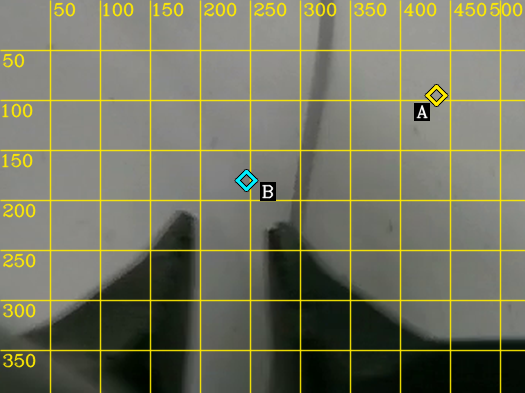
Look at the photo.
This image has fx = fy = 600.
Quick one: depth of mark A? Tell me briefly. Maybe 16.6 centimeters.
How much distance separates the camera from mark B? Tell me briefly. 17.8 centimeters from the camera.
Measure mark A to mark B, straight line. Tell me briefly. roughly 5.9 centimeters
